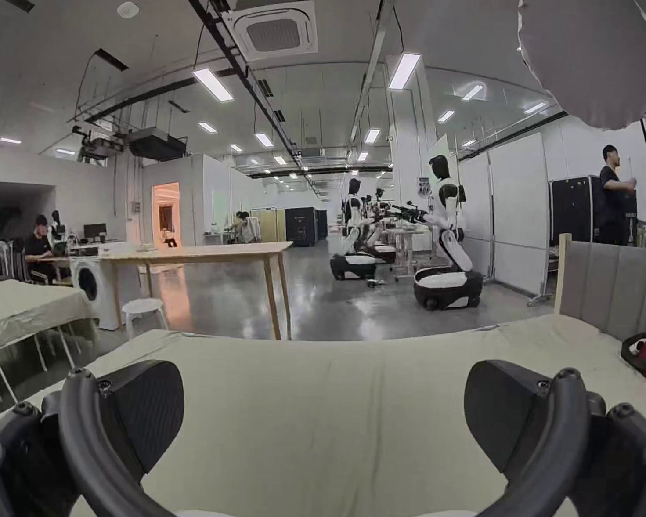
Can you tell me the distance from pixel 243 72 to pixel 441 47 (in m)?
4.626

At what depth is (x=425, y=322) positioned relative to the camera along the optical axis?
2.084 meters

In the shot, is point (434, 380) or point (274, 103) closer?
point (434, 380)

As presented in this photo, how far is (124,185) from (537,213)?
29.343ft

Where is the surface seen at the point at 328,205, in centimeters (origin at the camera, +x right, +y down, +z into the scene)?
(16.6, -168.0, 776.9)

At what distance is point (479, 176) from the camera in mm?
2963

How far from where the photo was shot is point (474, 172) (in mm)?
3067

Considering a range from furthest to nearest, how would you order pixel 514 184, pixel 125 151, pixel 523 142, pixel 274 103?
pixel 274 103
pixel 125 151
pixel 514 184
pixel 523 142

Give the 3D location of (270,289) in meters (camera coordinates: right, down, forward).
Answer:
(-0.379, 0.224, 1.769)

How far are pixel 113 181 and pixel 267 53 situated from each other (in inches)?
242.83

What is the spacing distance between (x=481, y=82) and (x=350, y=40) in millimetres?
4285

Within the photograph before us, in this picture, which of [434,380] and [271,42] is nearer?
[434,380]

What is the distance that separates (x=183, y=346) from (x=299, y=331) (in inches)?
52.60

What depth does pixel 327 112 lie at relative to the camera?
24.664 ft

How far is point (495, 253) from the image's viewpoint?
9.243 feet

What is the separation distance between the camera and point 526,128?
5326mm

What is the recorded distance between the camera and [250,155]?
7.895 meters

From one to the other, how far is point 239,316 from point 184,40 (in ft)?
18.159

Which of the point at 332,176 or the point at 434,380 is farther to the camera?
the point at 332,176

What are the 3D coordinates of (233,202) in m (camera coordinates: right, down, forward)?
(-2.771, -1.703, 7.289)

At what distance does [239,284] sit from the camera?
4062 mm

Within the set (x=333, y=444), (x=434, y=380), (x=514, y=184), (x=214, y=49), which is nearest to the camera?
(x=333, y=444)

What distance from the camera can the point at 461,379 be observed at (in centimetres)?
60.4
